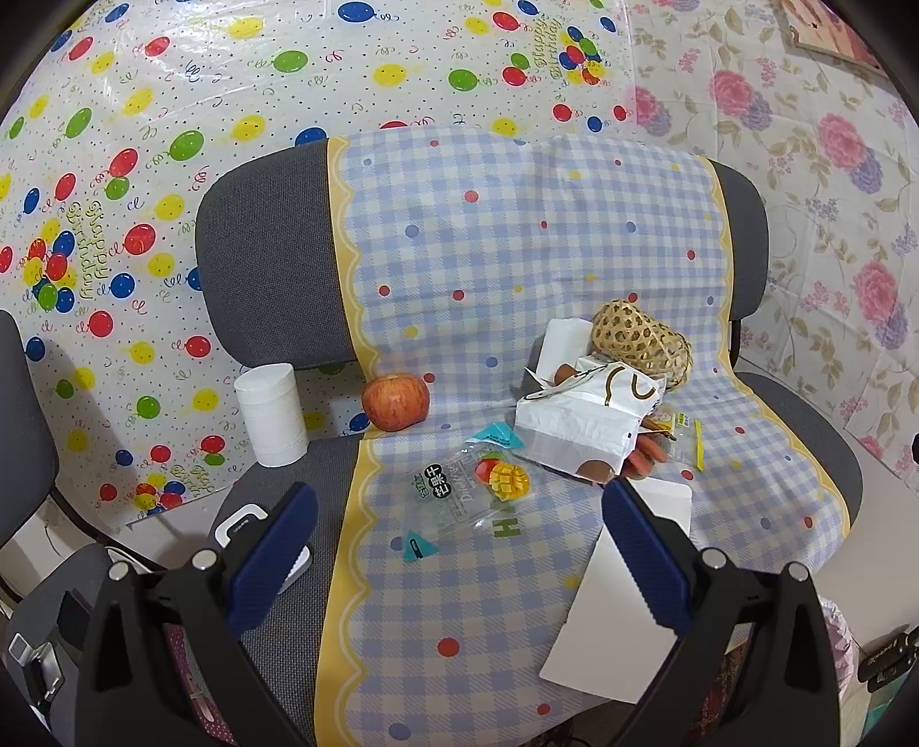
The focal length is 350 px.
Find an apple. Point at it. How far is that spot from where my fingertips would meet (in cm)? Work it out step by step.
Where the fingertips would meet: pixel (457, 480), depth ≈ 13.1 cm
Apple: pixel (397, 401), depth ≈ 40.3 cm
Ahead = object depth - fingertip depth = 40.3 - 13.1 = 27.2 cm
Right of the fingertips ≈ -7.0 cm
Down from the fingertips ≈ -1.9 cm
Total distance = √(ahead² + right² + down²) = √(27.2² + (-7.0)² + (-1.9)²) = 28.2 cm
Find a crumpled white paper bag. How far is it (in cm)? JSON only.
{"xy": [580, 420], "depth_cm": 30.7}
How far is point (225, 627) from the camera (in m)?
0.044
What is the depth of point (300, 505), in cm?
9.4
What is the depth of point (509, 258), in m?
0.384
